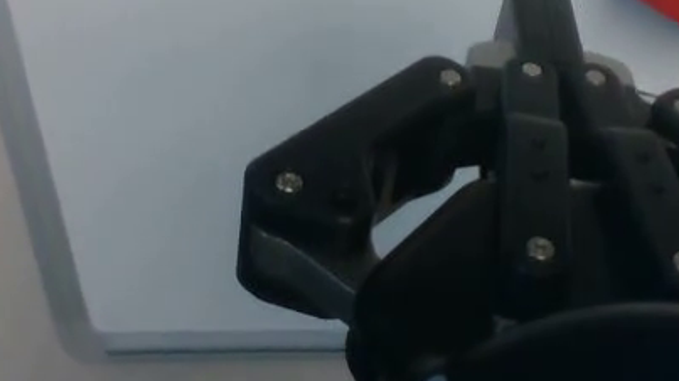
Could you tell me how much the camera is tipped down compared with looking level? 61°
